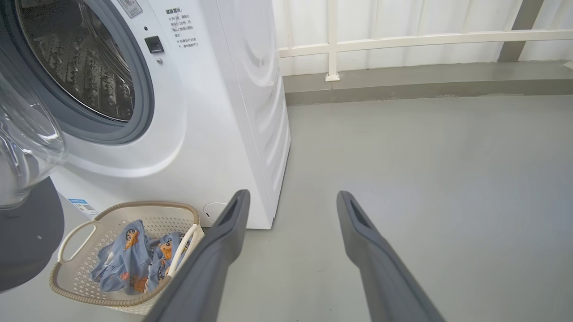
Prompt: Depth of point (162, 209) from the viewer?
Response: 533 mm.

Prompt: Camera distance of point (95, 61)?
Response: 556 mm.

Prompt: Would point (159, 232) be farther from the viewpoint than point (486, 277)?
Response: Yep.

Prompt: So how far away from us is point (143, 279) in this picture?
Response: 470 mm.

